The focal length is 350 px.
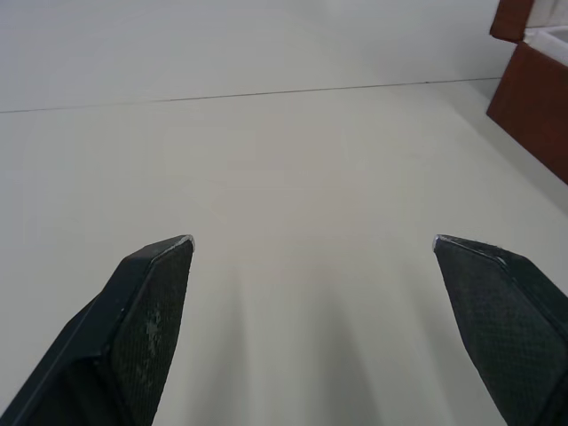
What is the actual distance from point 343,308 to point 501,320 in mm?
82

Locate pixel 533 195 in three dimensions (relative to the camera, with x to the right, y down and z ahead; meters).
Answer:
(0.142, -0.009, 0.197)

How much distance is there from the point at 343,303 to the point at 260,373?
0.044 m

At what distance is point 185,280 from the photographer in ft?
0.301

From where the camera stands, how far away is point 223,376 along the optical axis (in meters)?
0.127

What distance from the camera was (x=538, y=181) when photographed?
0.674ft

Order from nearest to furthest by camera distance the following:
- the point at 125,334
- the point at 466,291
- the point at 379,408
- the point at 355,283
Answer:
the point at 125,334 < the point at 466,291 < the point at 379,408 < the point at 355,283

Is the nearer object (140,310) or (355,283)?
(140,310)

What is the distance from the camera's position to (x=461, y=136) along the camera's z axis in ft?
0.788

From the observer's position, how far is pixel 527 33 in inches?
8.75

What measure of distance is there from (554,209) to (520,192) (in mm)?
18

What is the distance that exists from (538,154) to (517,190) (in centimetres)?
3.9

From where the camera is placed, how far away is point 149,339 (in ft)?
0.222

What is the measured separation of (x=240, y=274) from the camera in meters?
0.158

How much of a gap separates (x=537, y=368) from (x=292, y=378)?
86mm

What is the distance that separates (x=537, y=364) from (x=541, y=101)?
0.210 meters

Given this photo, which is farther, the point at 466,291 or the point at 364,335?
the point at 364,335

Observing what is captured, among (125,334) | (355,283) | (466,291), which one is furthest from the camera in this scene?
(355,283)

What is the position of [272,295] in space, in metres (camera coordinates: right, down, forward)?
(-0.005, 0.036, 0.151)

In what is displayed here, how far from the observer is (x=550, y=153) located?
0.210 metres

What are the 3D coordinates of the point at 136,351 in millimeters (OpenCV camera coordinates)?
(-27, 25, 62)

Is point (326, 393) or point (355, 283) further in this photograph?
point (355, 283)

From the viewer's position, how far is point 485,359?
0.247 feet
